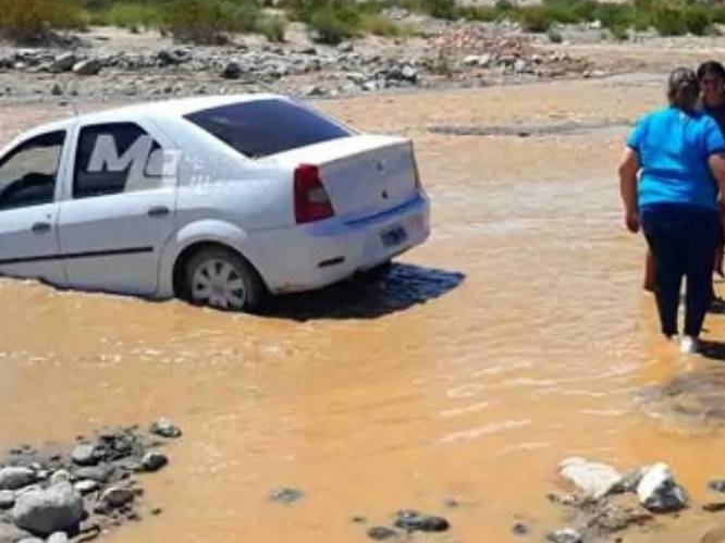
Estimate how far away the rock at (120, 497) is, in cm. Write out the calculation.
Opposite edges: (100, 498), (136, 495)
Actual size ≈ 15.7 cm
Size in the image = √((136 − 100)² + (498 − 495)²) = 36 px
Focal length ≈ 1590 px
Depth = focal length × actual size ÷ size in the image = 1590 × 15.7 ÷ 36 = 693.4 cm
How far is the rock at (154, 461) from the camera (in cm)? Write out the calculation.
Opposite edges: (139, 461), (168, 461)
Actual size ≈ 13.2 cm
Size in the image = 168 − 139 = 29 px
Depth = focal length × actual size ÷ size in the image = 1590 × 13.2 ÷ 29 = 723.7 cm
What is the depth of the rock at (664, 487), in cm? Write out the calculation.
Opposite edges: (635, 492), (685, 493)
Actual size ≈ 20.5 cm
Size in the image = √((685 − 635)² + (493 − 492)²) = 50 px
Depth = focal length × actual size ÷ size in the image = 1590 × 20.5 ÷ 50 = 651.9 cm
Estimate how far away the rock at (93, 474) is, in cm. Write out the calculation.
Opposite edges: (76, 470), (109, 477)
Actual size ≈ 15.3 cm
Size in the image = √((109 − 76)² + (477 − 470)²) = 34 px
Depth = focal length × actual size ÷ size in the image = 1590 × 15.3 ÷ 34 = 715.5 cm
